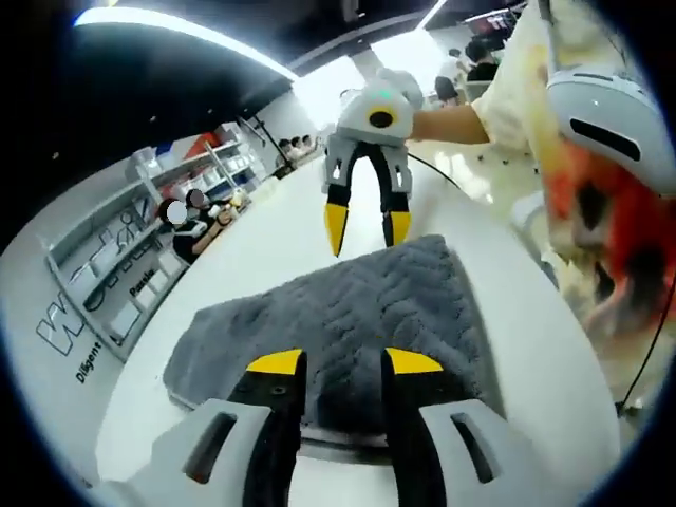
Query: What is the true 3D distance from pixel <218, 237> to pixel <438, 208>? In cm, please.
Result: Approximately 138.5 centimeters
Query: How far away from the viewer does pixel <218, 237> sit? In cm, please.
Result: Approximately 128.8 centimeters
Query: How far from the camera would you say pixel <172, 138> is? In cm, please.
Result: Approximately 287.1 centimeters
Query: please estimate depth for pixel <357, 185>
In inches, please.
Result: Approximately 19.6 inches
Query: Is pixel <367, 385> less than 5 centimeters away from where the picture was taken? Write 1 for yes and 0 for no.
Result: 0
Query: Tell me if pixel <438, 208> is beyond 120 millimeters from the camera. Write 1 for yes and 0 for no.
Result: 1
